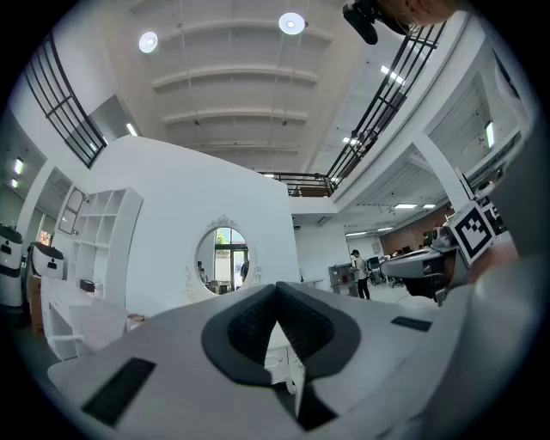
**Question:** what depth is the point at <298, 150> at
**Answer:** I'd estimate 215.7 in.

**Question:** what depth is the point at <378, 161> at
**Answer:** I'd estimate 73.6 in.

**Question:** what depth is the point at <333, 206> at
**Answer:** I'd estimate 128.2 in.

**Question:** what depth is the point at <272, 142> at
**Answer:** I'd estimate 198.1 in.

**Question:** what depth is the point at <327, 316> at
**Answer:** I'd estimate 2.2 in.

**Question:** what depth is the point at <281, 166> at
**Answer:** I'd estimate 238.7 in.

